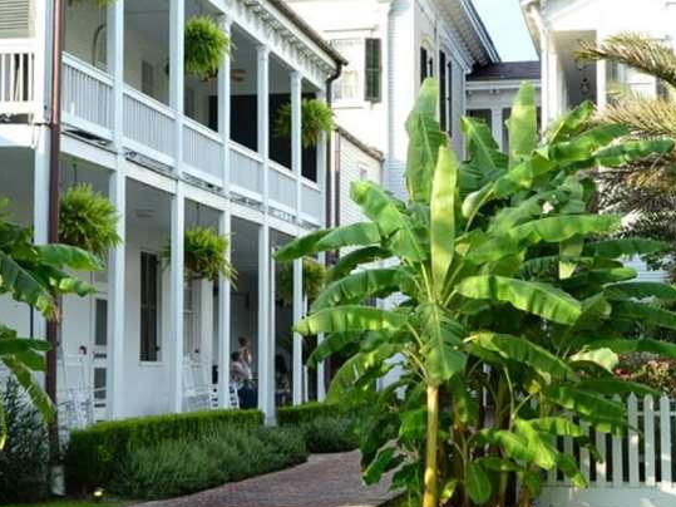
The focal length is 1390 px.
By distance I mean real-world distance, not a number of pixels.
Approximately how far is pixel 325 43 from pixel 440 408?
1529 cm

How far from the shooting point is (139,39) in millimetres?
23263

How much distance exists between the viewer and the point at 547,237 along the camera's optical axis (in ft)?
38.1

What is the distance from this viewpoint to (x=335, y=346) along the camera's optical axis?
13.0 meters

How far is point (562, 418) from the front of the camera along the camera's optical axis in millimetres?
12521

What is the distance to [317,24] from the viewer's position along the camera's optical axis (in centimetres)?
3460

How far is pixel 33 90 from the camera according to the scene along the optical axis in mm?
15477

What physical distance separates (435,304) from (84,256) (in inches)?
117

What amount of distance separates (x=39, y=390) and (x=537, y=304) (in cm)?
403

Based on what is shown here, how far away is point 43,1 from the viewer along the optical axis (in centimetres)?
1548

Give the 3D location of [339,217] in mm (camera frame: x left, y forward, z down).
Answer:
(-26, 28757, -741)

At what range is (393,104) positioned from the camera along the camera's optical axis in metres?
34.0

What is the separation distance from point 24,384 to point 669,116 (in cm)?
901

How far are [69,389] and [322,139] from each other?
37.1 feet

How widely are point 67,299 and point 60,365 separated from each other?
9.01 ft

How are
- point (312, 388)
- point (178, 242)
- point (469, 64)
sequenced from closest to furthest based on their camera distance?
point (178, 242)
point (312, 388)
point (469, 64)

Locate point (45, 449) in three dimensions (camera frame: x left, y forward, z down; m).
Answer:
(3.09, 14.75, 2.07)

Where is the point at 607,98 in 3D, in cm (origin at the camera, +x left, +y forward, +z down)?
(-620, 3180, -356)

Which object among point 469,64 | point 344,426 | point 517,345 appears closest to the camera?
point 517,345

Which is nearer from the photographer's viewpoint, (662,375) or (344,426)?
(662,375)

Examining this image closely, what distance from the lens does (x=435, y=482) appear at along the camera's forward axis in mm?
12478

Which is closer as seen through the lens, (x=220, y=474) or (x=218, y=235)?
(x=220, y=474)

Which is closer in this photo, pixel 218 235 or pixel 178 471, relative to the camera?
pixel 178 471
